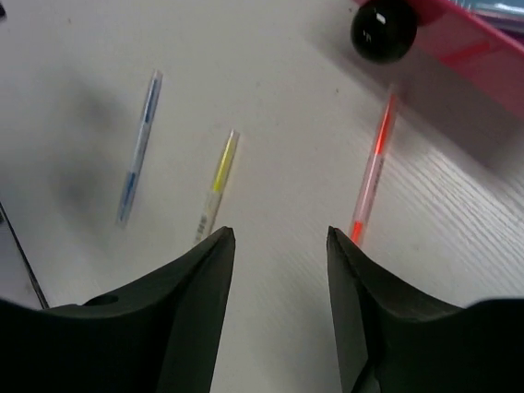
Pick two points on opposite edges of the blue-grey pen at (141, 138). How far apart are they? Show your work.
True size ≈ 15.3 cm
Endpoints: (120, 225), (159, 71)
Apparent size = sqrt((159 - 120)^2 + (225 - 71)^2) = 159 px
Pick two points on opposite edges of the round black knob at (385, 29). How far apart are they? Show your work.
True size ≈ 2.8 cm
Endpoints: (355, 17), (412, 40)
Apparent size = sqrt((412 - 355)^2 + (40 - 17)^2) = 61 px
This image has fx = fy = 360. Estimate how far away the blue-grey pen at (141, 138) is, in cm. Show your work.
Distance = focal length * true size / apparent size = 360 * 15.3 / 159 = 34.6 cm
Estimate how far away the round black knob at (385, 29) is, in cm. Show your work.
Distance = focal length * true size / apparent size = 360 * 2.8 / 61 = 16.5 cm
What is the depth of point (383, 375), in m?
0.06
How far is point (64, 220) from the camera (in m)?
0.37
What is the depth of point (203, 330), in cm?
10.4
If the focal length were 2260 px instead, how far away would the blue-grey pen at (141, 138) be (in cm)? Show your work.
Distance = focal length * true size / apparent size = 2260 * 15.3 / 159 = 217.5 cm
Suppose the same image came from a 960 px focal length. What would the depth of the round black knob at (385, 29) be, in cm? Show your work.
Distance = focal length * true size / apparent size = 960 * 2.8 / 61 = 44.1 cm
